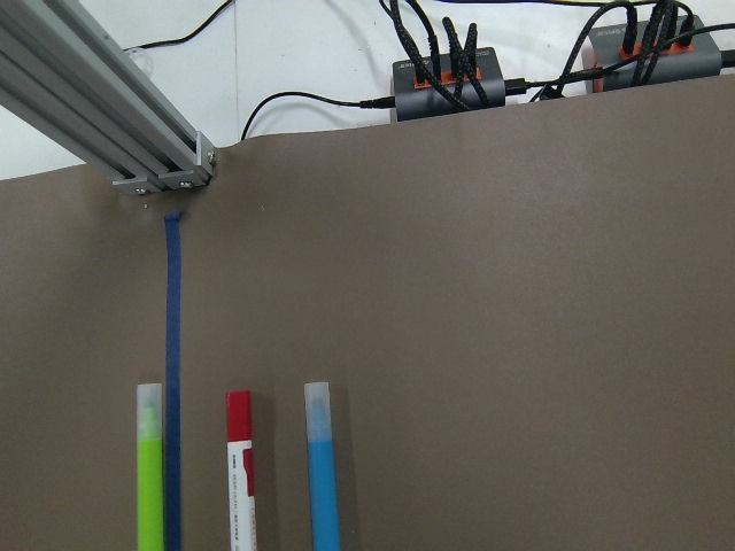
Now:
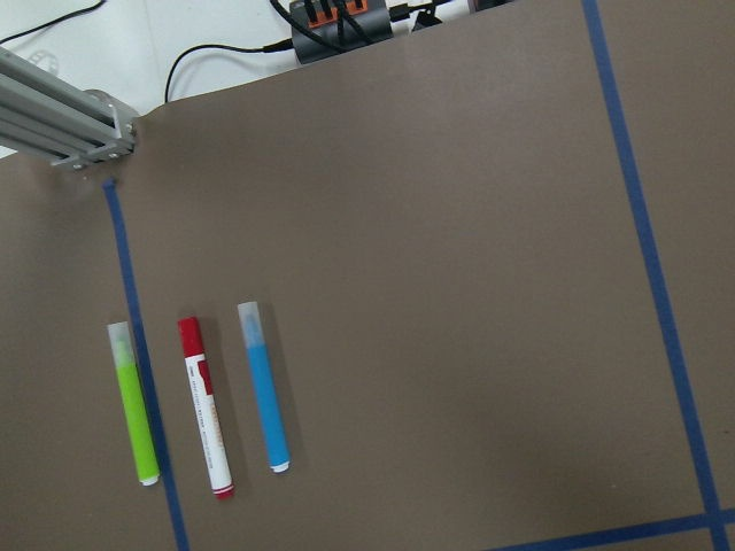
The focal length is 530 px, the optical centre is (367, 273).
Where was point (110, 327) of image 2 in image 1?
[140, 388]
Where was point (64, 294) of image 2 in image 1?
[91, 338]
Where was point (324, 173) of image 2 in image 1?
[431, 239]
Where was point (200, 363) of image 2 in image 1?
[245, 452]
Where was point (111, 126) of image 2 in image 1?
[193, 151]
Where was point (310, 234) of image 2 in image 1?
[406, 308]
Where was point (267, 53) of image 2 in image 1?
[362, 108]
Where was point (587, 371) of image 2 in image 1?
out of view
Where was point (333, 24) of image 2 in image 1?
[443, 87]
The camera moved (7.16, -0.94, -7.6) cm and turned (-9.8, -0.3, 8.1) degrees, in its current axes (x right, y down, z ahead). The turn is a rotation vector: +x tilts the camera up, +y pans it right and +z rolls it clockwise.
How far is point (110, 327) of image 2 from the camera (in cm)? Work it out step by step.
Same point in image 1: (140, 388)
Lens distortion: small
With the camera's turn undone = (140, 388) rotated by (9.8, 0.3, -8.1) degrees = (161, 325)
Parallax in x = 161 - 110 = 51 px
Pixels from centre = 161 - 367 = -206 px
Depth = (focal length * move right - pixels from centre * move ahead) / parallax = (530 * 7.16 - (-206) * (-7.6)) / 51 = (3794.8 - 1565.6) / 51 = 2229.2 / 51 = 43.7 cm
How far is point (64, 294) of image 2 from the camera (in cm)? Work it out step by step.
Same point in image 1: (91, 338)
Lens distortion: small
With the camera's turn undone = (91, 338) rotated by (9.8, 0.3, -8.1) degrees = (103, 285)
Parallax in x = 103 - 64 = 39 px
Pixels from centre = 103 - 367 = -264 px
Depth = (focal length * move right - pixels from centre * move ahead) / parallax = (530 * 7.16 - (-264) * (-7.6)) / 39 = (3794.8 - 2006.4) / 39 = 1788.4 / 39 = 45.9 cm
